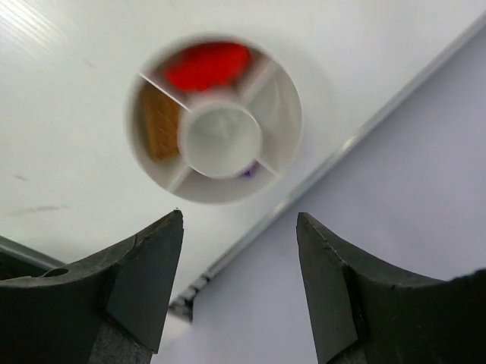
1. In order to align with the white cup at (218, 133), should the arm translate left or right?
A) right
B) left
B) left
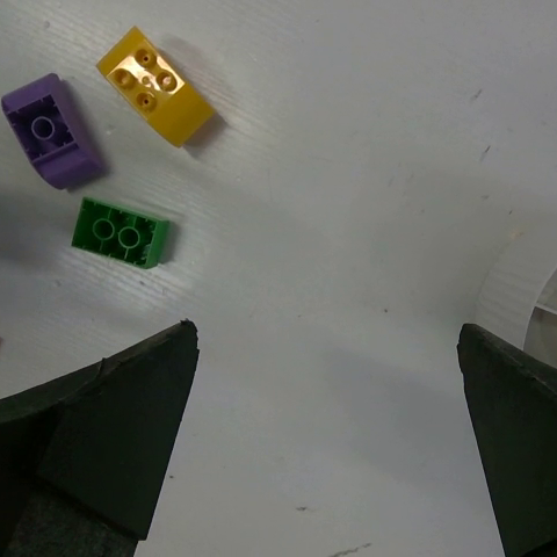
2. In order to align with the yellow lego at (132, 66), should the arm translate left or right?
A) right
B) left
B) left
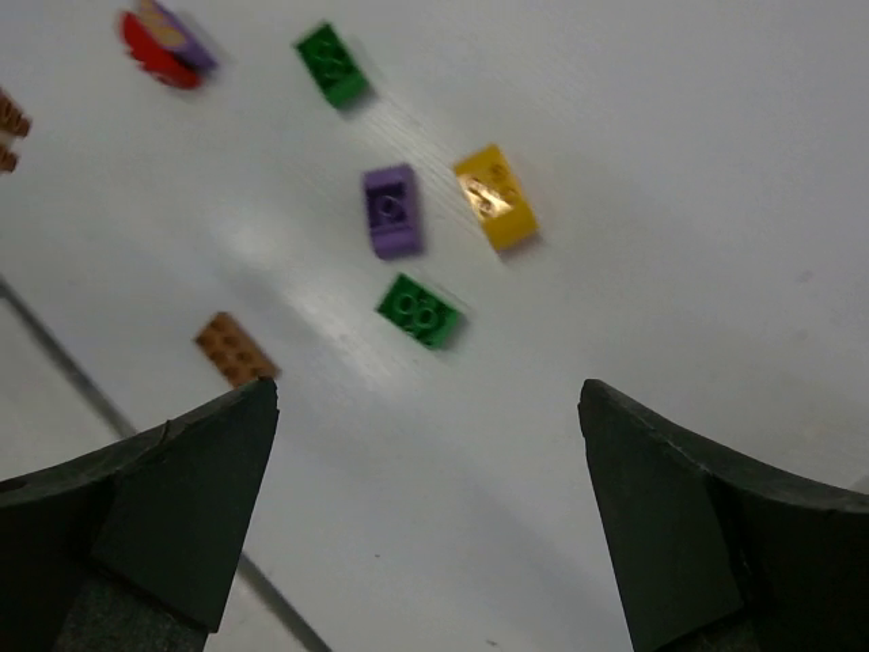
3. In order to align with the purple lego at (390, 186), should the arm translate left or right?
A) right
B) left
B) left
